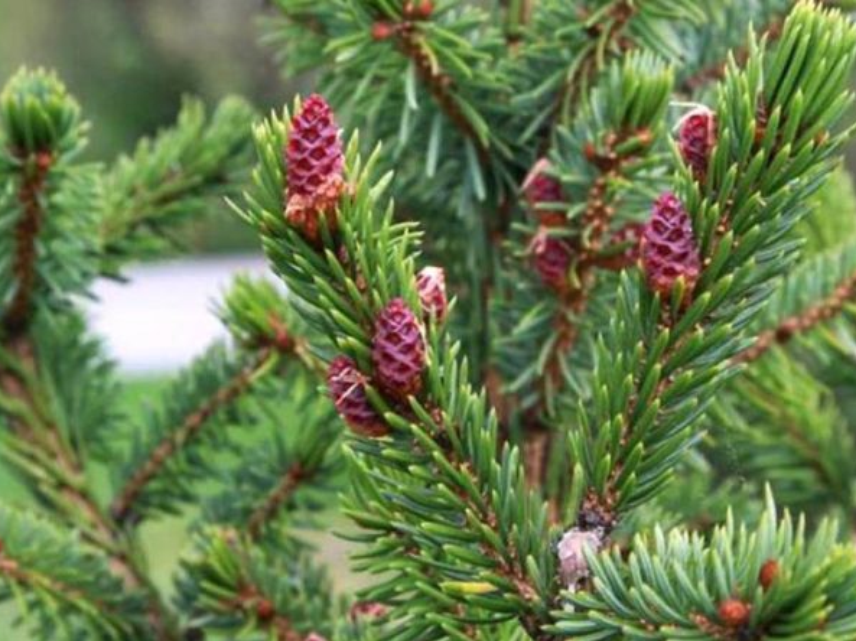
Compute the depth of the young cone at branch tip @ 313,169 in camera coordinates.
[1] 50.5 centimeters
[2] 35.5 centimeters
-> 2
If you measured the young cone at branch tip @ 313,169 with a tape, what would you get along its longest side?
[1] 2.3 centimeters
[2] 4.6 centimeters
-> 1
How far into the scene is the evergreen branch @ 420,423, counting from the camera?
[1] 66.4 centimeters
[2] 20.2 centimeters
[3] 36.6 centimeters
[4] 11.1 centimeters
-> 3
